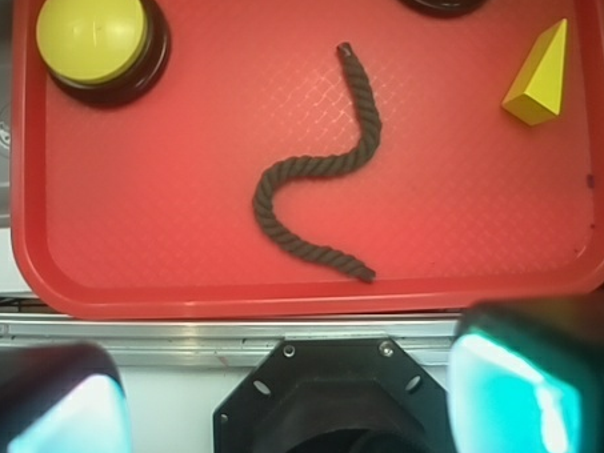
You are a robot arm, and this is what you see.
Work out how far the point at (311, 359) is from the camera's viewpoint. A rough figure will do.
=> 27 centimetres.
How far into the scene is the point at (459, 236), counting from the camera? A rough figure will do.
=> 30 centimetres.
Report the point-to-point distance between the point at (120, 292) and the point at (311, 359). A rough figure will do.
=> 13 centimetres.
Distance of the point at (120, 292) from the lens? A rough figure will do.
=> 28 centimetres.
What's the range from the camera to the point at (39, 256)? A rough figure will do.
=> 28 centimetres.
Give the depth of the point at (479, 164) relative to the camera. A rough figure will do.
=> 30 centimetres.
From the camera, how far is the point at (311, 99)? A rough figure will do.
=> 29 centimetres.
